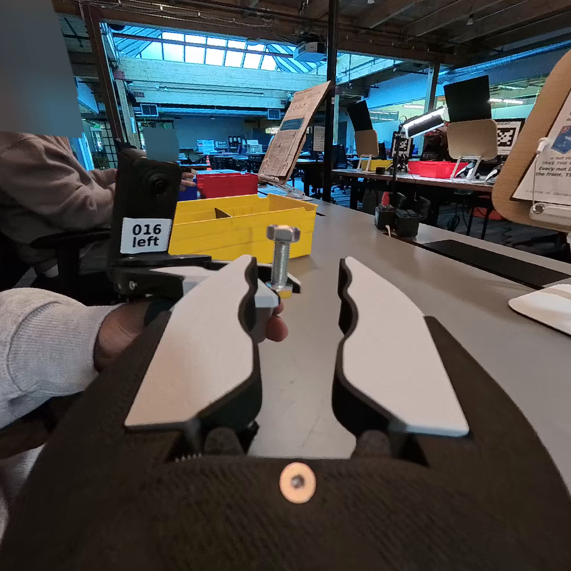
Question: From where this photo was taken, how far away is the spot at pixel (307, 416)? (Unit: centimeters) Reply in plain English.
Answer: Around 25 cm.

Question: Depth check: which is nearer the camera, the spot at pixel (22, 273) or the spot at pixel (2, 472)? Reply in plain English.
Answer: the spot at pixel (2, 472)

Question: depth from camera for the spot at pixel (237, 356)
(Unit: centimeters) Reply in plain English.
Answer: It's roughly 8 cm from the lens.

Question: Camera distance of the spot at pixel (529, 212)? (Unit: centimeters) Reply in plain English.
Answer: Roughly 35 cm.

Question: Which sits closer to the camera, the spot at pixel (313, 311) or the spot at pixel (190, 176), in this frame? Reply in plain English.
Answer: the spot at pixel (313, 311)

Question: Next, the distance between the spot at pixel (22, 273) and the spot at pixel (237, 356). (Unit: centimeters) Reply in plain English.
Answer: I'd say 129 cm.

